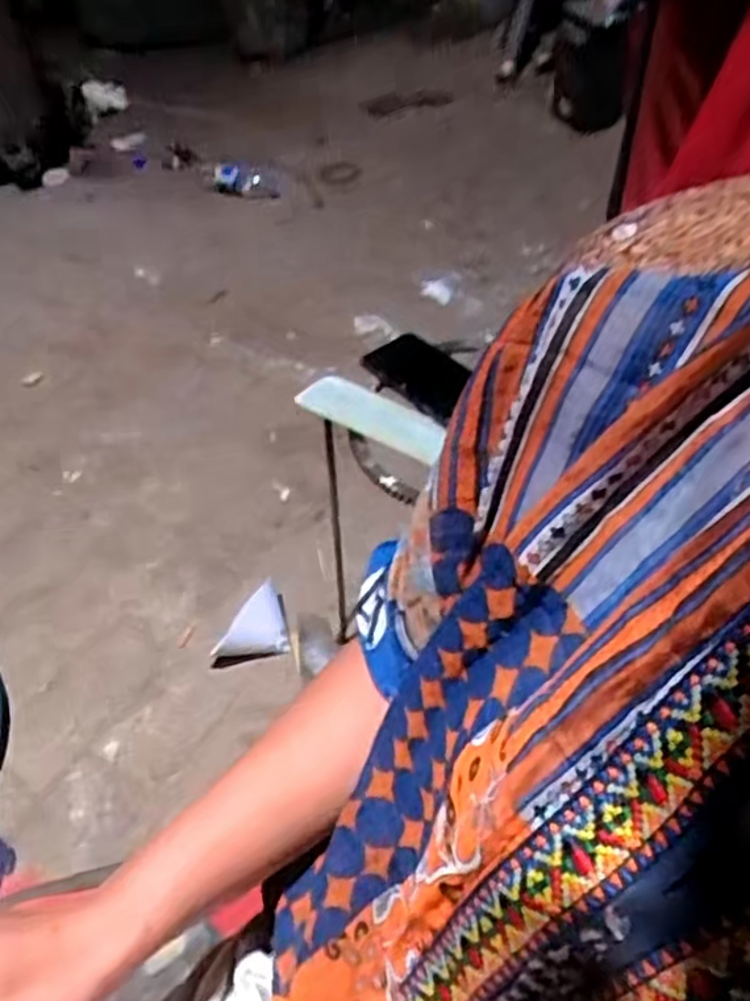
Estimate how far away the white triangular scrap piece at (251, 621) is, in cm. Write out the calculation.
Endpoints: (211, 651), (288, 651)
Physical size: about 10.8 cm
Size in pixels = 288 - 211 = 77 px
Focal length: about 790 px
Depth = focal length * physical size / size in pixels = 790 * 10.8 / 77 = 110.8 cm
